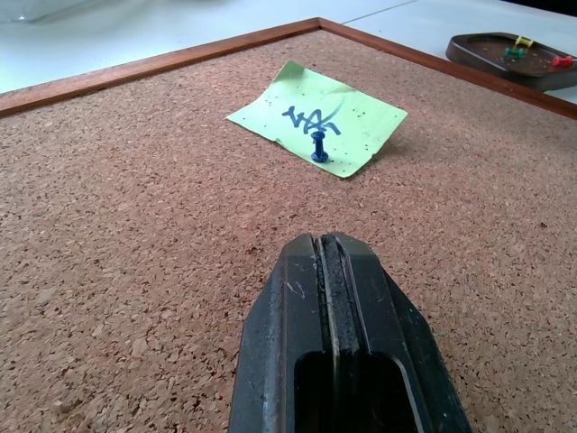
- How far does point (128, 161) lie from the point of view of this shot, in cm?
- That's 14.6 cm.
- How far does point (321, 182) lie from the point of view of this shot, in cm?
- That's 14.7 cm.
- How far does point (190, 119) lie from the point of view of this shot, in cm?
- That's 17.4 cm.
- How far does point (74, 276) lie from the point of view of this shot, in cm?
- That's 10.5 cm.
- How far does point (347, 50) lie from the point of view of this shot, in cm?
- That's 26.0 cm.
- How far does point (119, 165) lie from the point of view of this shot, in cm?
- That's 14.4 cm.
